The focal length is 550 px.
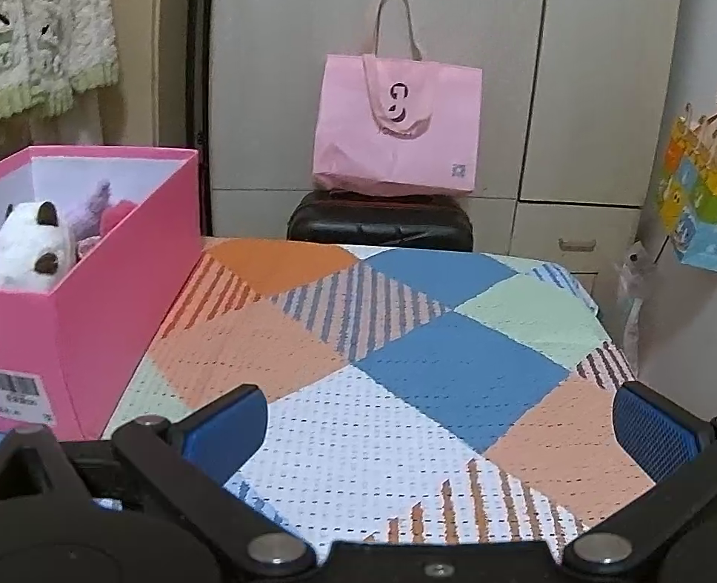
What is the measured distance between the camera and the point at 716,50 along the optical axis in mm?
911

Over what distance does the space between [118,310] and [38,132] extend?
1019 mm

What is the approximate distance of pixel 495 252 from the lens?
1300mm

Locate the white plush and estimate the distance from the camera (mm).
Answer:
[30,245], 347 mm

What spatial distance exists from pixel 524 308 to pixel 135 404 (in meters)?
0.339

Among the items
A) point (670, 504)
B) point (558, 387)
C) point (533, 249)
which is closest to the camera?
point (670, 504)

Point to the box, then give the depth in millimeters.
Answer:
(52, 315), 259 millimeters

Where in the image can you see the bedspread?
(415,367)

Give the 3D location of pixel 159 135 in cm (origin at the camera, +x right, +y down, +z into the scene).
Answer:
(-49.6, -37.0, 125.5)

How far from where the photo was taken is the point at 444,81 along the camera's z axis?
3.340 feet

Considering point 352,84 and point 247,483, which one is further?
point 352,84

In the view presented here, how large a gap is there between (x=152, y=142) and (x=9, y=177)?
0.842 metres

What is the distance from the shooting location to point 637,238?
1293 mm

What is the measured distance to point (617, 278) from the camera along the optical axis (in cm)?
126.3

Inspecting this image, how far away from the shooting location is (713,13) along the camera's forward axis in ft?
3.002

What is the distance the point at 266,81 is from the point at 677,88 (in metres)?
0.949

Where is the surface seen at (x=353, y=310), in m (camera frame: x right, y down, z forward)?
(-0.004, 0.016, 0.475)

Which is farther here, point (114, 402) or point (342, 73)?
point (342, 73)

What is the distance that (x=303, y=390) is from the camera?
377mm

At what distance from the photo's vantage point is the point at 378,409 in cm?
36.2
